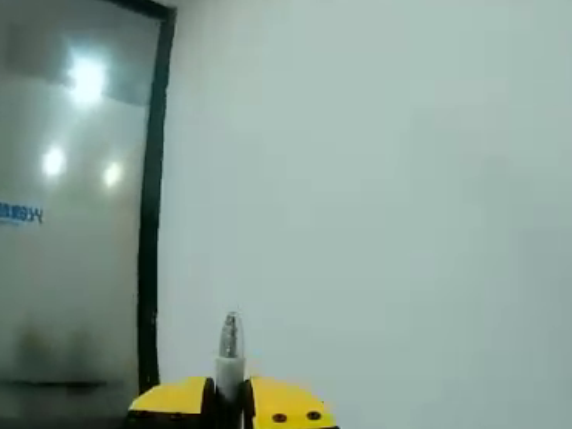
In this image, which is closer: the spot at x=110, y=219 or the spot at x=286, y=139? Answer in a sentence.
That's the spot at x=286, y=139.
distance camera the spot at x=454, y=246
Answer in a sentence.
It's about 36.8 cm away.
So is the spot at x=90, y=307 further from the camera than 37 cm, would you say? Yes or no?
Yes.
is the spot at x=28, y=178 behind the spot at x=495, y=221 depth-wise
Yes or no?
Yes.
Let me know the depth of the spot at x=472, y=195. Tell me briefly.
Maybe 36.1 cm.
